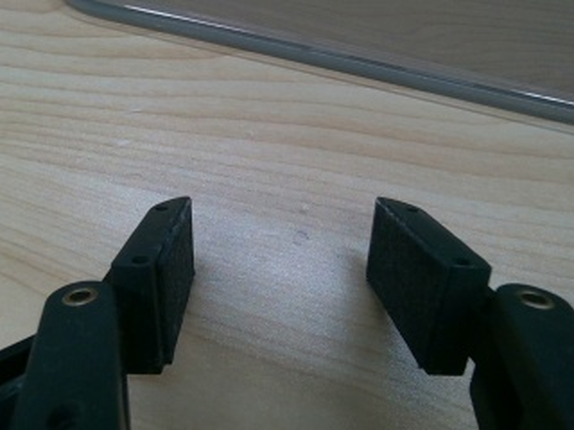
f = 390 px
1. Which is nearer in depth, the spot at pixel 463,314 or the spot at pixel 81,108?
spot at pixel 463,314
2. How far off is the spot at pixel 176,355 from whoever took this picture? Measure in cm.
9.5
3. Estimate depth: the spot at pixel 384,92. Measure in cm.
14.7
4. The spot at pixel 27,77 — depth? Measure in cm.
13.8
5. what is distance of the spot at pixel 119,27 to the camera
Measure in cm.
15.6
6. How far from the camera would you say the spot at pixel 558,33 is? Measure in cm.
16.8
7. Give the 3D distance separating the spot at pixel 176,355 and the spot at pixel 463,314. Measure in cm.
6.5
